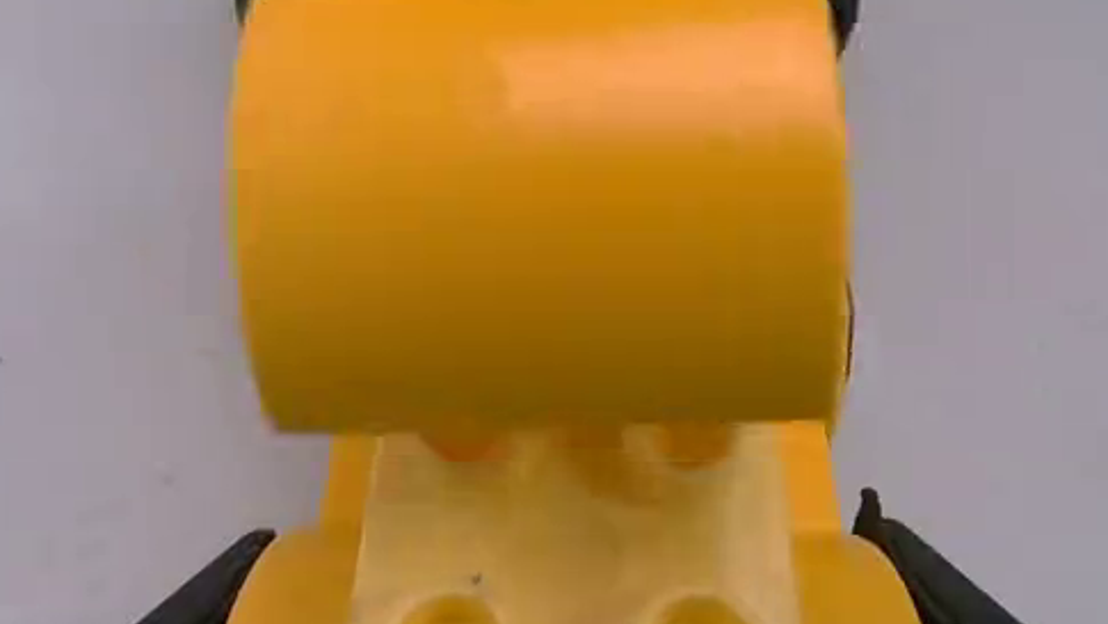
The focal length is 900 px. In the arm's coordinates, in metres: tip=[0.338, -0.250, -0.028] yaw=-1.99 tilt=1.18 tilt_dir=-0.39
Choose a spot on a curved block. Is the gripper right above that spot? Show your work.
Curved block: pixel (535, 220)
Going straight down, the gripper lands at: (572, 574)
Error right in the image: about 0.002 m
Error up in the image: about -0.005 m (measured in the arm's xy plane; from this camera angle, the point appears above the landing spot)
Image right, in the arm's axes = (cos(yaw), sin(yaw)) = (cos(-1.99), sin(-1.99)) = (-0.407, -0.913)
Image up, in the arm's axes = (-sin(yaw), cos(yaw)) = (0.913, -0.407)
Move = error right * image right + error up * image up = 0.002 * (-0.407, -0.913) + (-0.005) * (0.913, -0.407) = (-0.005, 0.000) m
New position = tip + move = (0.338, -0.250) + (-0.005, 0.000) = (0.333, -0.250) m
Length of the move = sqrt((-0.005)^2 + 0.000^2) = 0.005 m
Lined up (within 0.02 m)? 0.005 < 0.02, so yes
